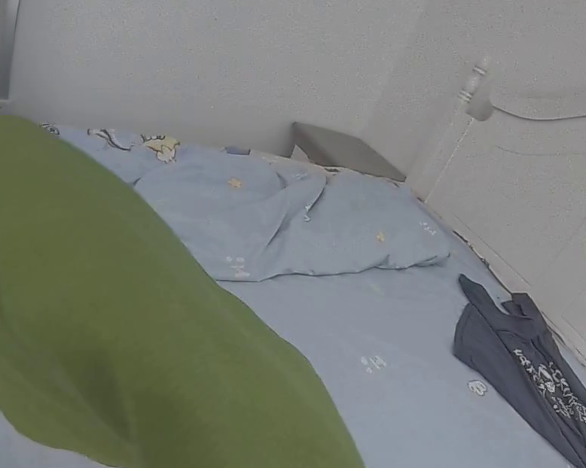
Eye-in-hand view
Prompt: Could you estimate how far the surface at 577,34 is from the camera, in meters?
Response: About 1.019 m

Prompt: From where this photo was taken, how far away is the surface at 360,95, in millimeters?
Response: About 1824 mm

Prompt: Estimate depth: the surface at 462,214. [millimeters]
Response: About 1336 mm

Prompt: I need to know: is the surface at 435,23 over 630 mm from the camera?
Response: Yep

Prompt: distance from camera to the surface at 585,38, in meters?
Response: About 0.995 m

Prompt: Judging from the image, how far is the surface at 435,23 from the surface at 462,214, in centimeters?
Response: About 88.2 cm

